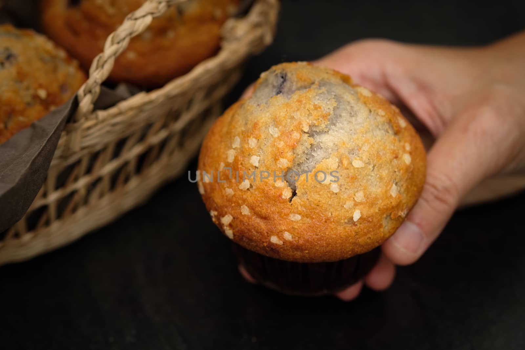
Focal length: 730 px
I'm wondering whether the browned crust seen at 313,198 is less wide than 14 cm. (Y/N)
Answer:
Y
Between the browned crust seen at 313,198 and the dark muffin liner seen at 306,272, how far is it?
Answer:
roughly 5 cm
What's the range from the camera to the browned crust seen at 313,198?
Answer:
roughly 26 cm
